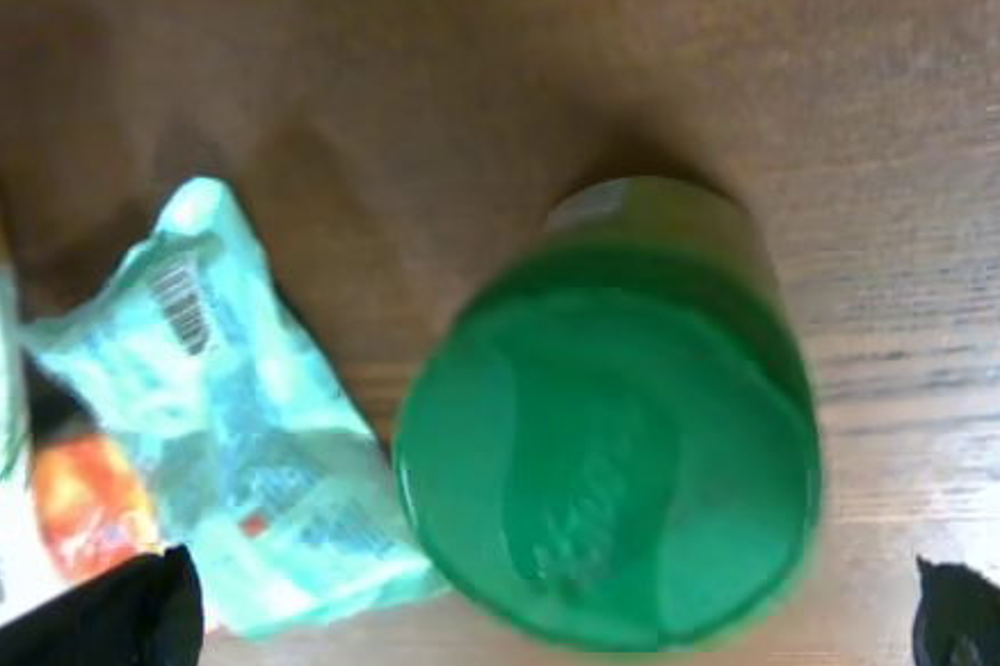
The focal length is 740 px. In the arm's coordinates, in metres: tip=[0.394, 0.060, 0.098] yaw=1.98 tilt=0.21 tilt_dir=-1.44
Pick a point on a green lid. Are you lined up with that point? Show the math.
Green lid: at (606, 482)
Spot straight below the gripper: (561, 532)
Gap right in the picture ~ 0.006 m
Gap up in the picture ~ 0.009 m
Picture right, in the arm's axes = (cos(yaw), sin(yaw)) = (cos(1.98), sin(1.98)) = (-0.398, 0.917)
Picture up, in the arm's axes = (-sin(yaw), cos(yaw)) = (-0.917, -0.398)
Move = gap right * picture right + gap up * picture up = 0.006 * (-0.398, 0.917) + 0.009 * (-0.917, -0.398) = (-0.011, 0.002) m
Target = tip + move = (0.394, 0.060) + (-0.011, 0.002) = (0.383, 0.062) m
Length of the move = sqrt((-0.011)**2 + 0.002**2) = 0.011 m
Lined up (within 0.02 m)? 0.011 < 0.02, so yes
